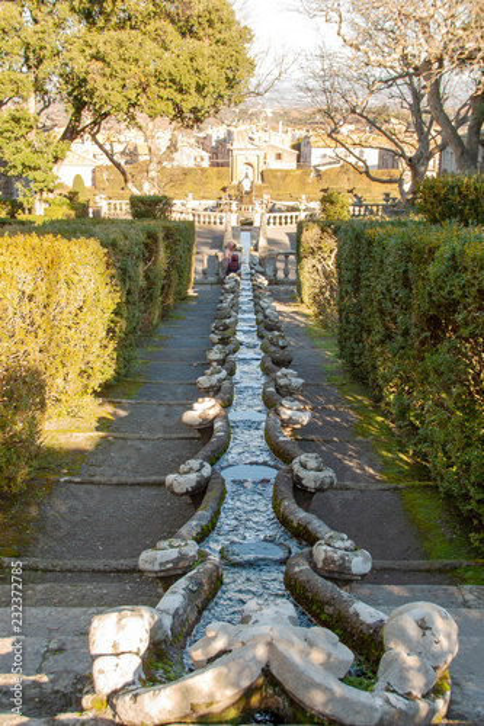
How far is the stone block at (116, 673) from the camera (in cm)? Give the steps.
Edges: (91, 673), (142, 673)
Physical span ≈ 20.6 cm
Span in the image = 142 - 91 = 51 px
Focal length ≈ 620 px
Distance = focal length × physical span / span in the image = 620 × 20.6 / 51 = 250.4 cm
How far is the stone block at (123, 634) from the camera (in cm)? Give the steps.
Edges: (90, 621), (157, 621)
Physical span ≈ 28.4 cm
Span in the image = 157 - 90 = 67 px
Distance = focal length × physical span / span in the image = 620 × 28.4 / 67 = 262.8 cm
